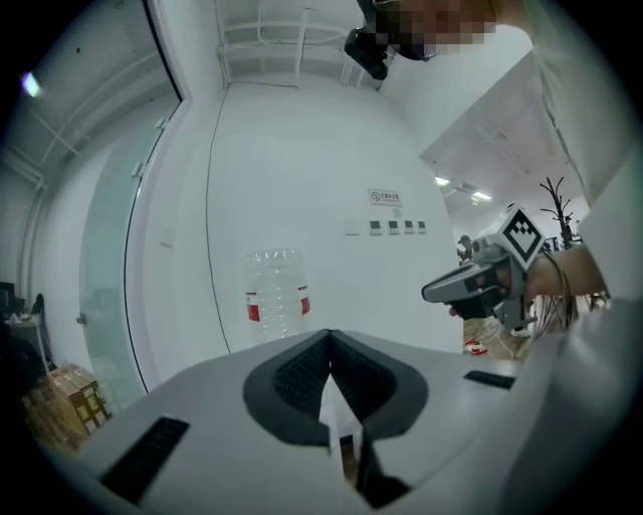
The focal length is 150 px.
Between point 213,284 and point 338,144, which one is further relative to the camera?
point 338,144

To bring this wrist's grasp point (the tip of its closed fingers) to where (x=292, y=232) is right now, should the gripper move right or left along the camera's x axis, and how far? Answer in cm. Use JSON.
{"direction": "left", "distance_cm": 17.1}

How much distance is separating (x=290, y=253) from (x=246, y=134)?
3.185ft

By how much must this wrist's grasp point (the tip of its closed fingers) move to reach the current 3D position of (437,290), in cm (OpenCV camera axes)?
(15.4, -0.5, 7.4)

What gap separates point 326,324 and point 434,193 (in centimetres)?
135.9

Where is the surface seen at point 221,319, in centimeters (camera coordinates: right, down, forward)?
(-50.4, 31.2, 63.5)

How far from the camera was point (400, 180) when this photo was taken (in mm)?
1021

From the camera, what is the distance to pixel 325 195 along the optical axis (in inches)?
33.87

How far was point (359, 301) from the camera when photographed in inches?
31.80

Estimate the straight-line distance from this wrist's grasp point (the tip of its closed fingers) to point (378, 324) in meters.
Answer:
0.839

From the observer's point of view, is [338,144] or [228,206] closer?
[228,206]

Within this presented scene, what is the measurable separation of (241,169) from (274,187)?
250 mm

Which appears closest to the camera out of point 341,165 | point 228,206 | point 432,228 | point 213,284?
point 213,284

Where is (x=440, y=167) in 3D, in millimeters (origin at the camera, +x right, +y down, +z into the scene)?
(2889, -2200, 2887)

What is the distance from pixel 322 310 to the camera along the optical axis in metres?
0.759

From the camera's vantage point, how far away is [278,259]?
0.513 meters

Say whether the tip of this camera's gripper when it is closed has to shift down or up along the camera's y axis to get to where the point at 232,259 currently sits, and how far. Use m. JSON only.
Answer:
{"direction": "up", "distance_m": 0.040}

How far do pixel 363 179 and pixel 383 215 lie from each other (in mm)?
282

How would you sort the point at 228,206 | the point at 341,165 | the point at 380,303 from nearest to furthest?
1. the point at 228,206
2. the point at 380,303
3. the point at 341,165

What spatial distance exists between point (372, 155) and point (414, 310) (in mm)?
1151

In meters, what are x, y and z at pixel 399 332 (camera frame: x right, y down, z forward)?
(0.471, 0.476, 0.832)

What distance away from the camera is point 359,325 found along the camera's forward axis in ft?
2.581

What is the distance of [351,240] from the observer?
33.55 inches

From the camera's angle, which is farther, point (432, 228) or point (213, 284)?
point (432, 228)

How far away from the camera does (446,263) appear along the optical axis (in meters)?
1.007

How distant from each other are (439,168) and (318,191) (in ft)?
13.095

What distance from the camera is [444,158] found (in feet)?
8.424
